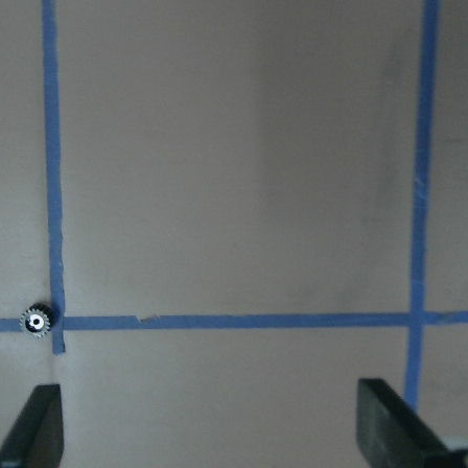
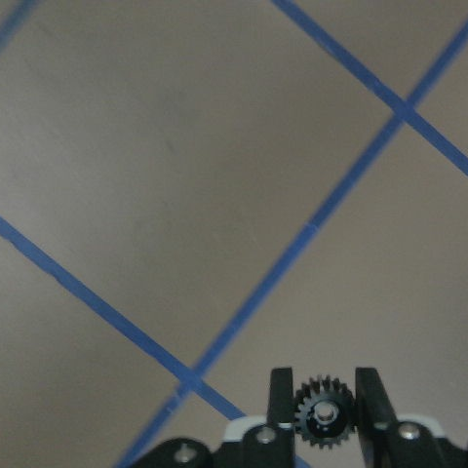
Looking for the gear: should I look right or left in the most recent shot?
right
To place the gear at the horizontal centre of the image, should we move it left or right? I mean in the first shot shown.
right
